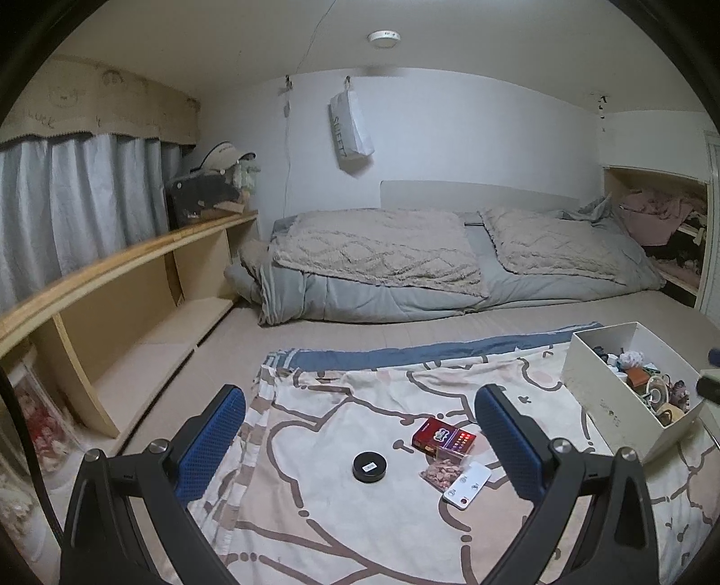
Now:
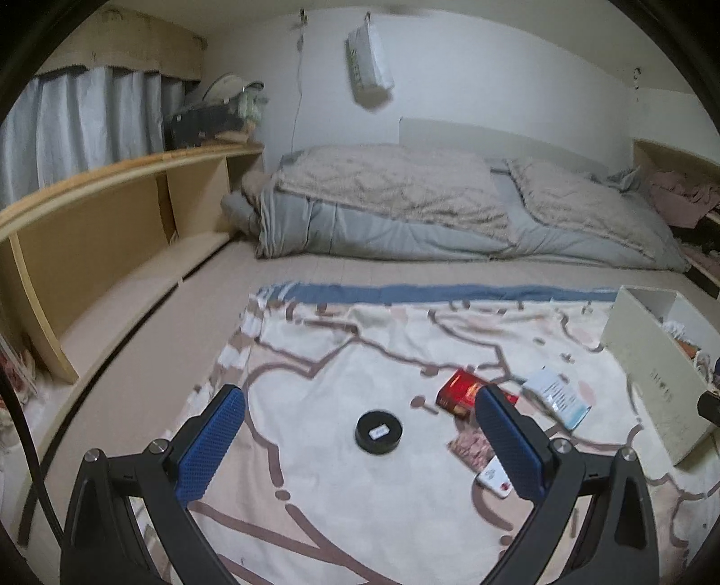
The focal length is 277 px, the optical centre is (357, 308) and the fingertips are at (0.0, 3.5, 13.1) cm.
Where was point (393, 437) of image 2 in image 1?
[380, 470]
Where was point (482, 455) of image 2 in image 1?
[445, 480]
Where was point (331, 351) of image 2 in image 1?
[331, 409]
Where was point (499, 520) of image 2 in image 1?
[459, 524]
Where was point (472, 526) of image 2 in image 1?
[440, 528]
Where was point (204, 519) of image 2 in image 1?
[250, 533]
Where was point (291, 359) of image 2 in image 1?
[301, 417]
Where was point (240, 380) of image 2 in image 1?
[264, 435]
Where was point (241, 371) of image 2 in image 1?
[264, 428]
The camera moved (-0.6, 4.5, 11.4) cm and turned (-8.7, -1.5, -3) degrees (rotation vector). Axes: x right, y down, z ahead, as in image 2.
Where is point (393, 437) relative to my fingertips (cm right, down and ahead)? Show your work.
Match in image 1: (380, 470)
Lens distortion: too large to triangulate
Depth ≈ 25.4 cm
Right of the camera ≈ 3.7 cm
Down from the camera ≈ 12.9 cm
From the fingertips = (right, down, depth) − fingertips = (3.7, 12.9, 25.4) − (0.0, 3.5, 13.1) = (3.7, 9.4, 12.3) cm
Between the fingers? no
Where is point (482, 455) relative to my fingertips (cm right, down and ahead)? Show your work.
Match in image 1: (445, 480)
Lens distortion: too large to triangulate
Depth ≈ 22.6 cm
Right of the camera ≈ 12.4 cm
Down from the camera ≈ 14.6 cm
From the fingertips = (right, down, depth) − fingertips = (12.4, 14.6, 22.6) − (0.0, 3.5, 13.1) = (12.4, 11.1, 9.5) cm
Between the fingers? no
